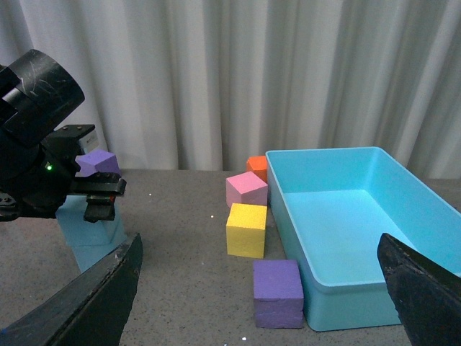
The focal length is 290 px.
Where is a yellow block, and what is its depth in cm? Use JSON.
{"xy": [245, 226], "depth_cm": 42.9}
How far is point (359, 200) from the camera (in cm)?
58.7
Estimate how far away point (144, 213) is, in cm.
56.5
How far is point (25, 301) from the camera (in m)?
0.395
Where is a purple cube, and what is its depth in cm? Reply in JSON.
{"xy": [277, 287], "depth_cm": 33.9}
